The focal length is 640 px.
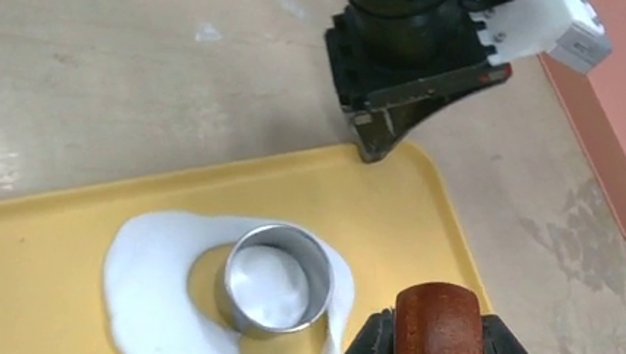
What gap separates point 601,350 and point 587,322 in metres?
0.02

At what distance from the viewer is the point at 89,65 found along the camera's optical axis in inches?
16.00

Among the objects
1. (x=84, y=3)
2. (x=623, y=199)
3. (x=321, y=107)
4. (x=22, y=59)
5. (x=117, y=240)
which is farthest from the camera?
(x=623, y=199)

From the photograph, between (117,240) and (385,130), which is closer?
(117,240)

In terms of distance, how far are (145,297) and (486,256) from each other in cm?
23.3

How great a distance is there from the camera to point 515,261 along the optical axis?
0.46 m

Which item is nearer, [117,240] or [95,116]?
[117,240]

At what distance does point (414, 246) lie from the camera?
0.43 m

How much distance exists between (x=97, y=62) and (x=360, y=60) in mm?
160

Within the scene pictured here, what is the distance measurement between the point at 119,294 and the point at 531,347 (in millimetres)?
275

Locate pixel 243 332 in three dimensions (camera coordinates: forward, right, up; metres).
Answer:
(0.369, -0.037, -0.087)

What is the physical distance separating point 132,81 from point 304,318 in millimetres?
176

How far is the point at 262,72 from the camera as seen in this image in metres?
0.45

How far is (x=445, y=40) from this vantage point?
33.1cm

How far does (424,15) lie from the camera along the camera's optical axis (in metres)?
0.31

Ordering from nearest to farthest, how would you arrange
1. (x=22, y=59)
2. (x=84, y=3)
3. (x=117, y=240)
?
(x=117, y=240) → (x=22, y=59) → (x=84, y=3)

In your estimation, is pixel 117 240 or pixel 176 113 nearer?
pixel 117 240

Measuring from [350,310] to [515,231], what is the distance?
0.511 ft

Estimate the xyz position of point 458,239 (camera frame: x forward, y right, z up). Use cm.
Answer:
(44.5, 10.4, -4.5)

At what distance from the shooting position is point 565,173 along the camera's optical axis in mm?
515

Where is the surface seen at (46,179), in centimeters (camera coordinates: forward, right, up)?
(37.3, -13.8, -0.2)

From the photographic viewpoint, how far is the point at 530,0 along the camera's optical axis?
0.33 m

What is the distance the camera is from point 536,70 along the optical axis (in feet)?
1.80
